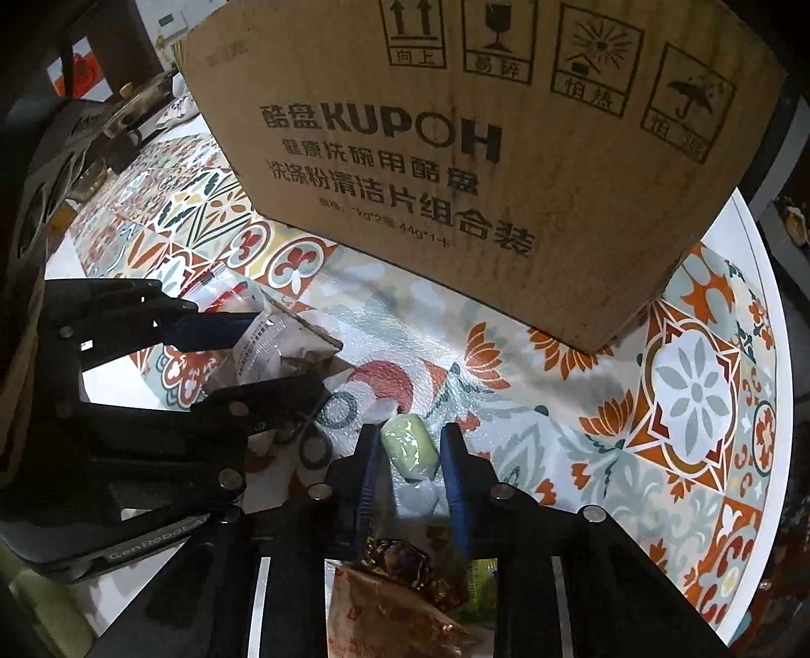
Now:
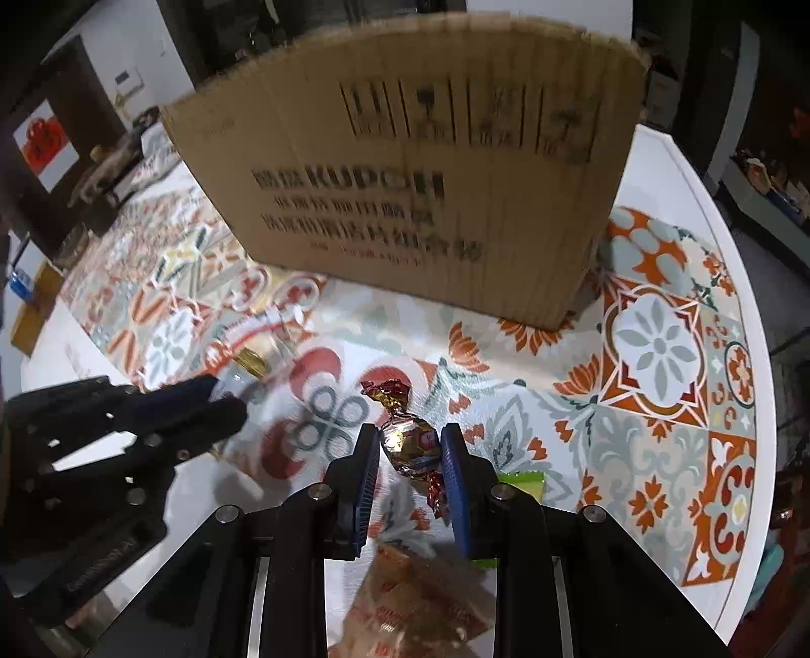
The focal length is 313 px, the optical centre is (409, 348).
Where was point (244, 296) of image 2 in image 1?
[241, 252]
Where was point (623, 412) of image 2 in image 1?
[647, 463]
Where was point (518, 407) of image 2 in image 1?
[534, 439]
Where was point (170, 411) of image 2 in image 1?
moved
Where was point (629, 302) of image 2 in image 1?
[674, 336]
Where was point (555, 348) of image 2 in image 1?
[588, 375]
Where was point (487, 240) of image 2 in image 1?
[543, 231]
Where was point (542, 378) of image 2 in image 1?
[568, 409]
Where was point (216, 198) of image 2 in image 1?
[220, 135]
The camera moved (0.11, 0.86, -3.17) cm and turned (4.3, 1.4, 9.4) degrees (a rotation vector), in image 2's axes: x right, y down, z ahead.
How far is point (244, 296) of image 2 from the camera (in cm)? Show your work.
Match in image 1: (241, 252)
Lens distortion: too large to triangulate
Depth ≈ 21.8 cm
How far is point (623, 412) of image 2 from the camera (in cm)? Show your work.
Match in image 1: (647, 463)
Lens distortion: too large to triangulate
Depth ≈ 14.0 cm
